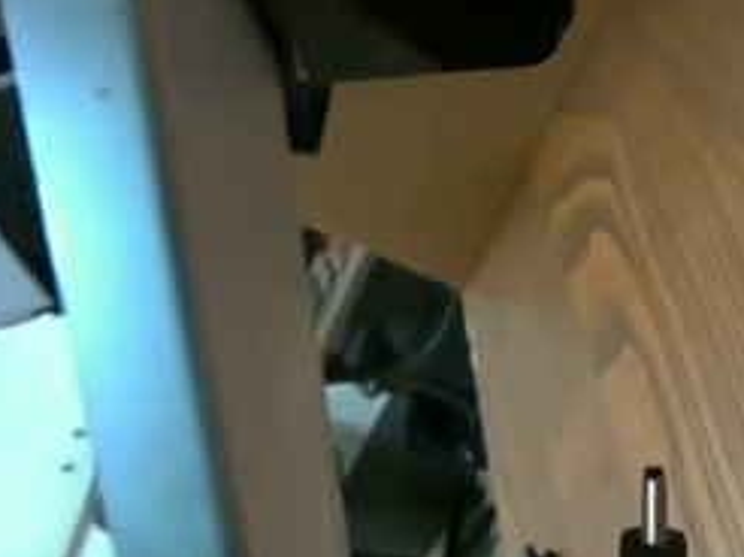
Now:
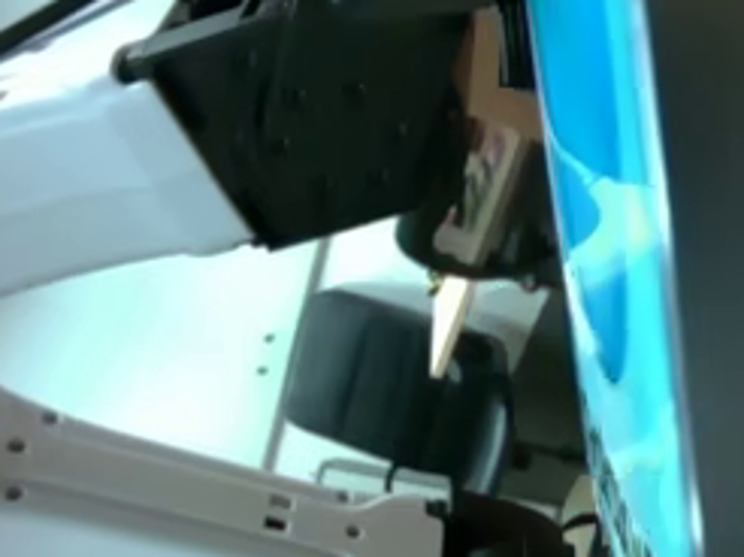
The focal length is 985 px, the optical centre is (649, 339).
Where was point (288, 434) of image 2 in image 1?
[93, 537]
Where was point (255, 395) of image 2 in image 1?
[57, 492]
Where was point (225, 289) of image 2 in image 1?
[32, 378]
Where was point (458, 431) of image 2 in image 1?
hidden
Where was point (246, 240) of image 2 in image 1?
moved
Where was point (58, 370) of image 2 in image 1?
out of view
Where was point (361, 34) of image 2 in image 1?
hidden
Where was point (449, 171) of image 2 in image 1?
moved
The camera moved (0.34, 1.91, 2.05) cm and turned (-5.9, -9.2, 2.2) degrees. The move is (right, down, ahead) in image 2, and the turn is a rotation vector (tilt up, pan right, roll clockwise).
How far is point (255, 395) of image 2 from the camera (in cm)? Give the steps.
In image 1: (57, 492)
Lens distortion: small
With the camera's turn undone = (57, 492) rotated by (5.9, 9.2, -2.2) degrees = (264, 399)
Shift in x = 264 - 255 = 9 px, too small to triangulate
Estimated depth ≈ 273.4 cm
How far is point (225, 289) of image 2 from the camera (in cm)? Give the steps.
In image 1: (32, 378)
Lens distortion: small
With the camera's turn undone = (32, 378) rotated by (5.9, 9.2, -2.2) degrees = (234, 296)
Shift in x = 234 - 225 = 9 px, too small to triangulate
Estimated depth ≈ 261.8 cm
